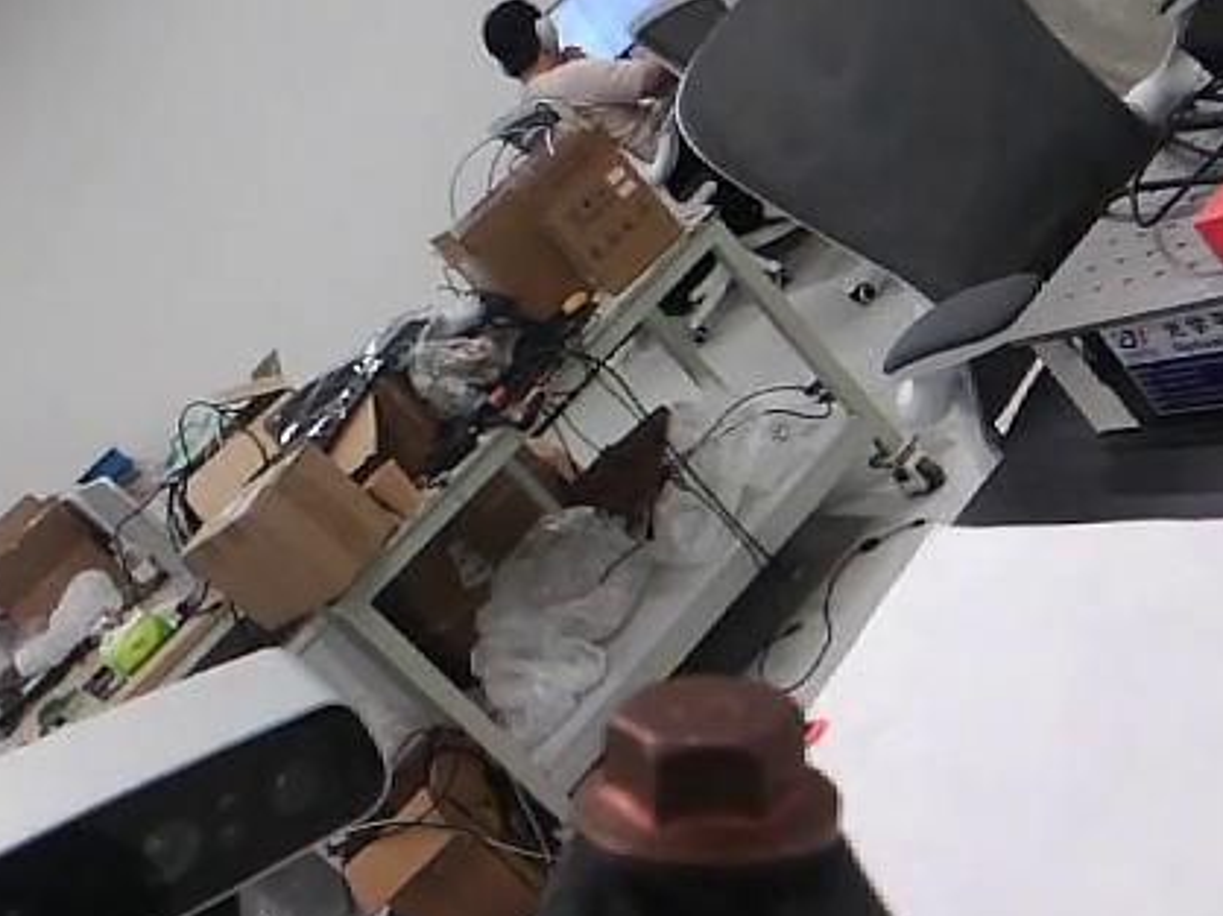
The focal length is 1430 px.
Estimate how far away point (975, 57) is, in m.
1.67
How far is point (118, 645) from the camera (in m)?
3.44
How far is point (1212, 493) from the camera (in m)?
0.76
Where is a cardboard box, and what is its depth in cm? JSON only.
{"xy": [299, 537], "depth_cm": 261.8}
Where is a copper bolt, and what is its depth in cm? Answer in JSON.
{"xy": [700, 779], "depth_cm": 9.9}
